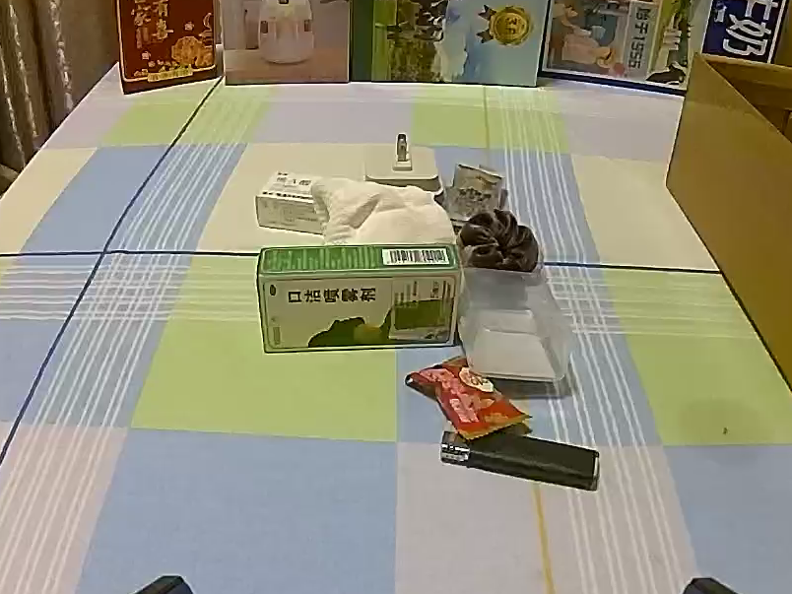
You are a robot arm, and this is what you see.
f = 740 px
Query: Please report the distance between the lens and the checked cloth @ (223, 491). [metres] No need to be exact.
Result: 0.35 metres
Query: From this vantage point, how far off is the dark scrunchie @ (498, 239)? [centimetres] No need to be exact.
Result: 47 centimetres
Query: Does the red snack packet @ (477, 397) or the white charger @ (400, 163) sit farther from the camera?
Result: the white charger
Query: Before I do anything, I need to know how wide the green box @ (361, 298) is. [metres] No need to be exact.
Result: 0.06 metres
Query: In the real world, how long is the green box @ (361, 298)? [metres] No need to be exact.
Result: 0.12 metres
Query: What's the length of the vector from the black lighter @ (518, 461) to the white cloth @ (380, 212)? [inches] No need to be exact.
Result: 7 inches
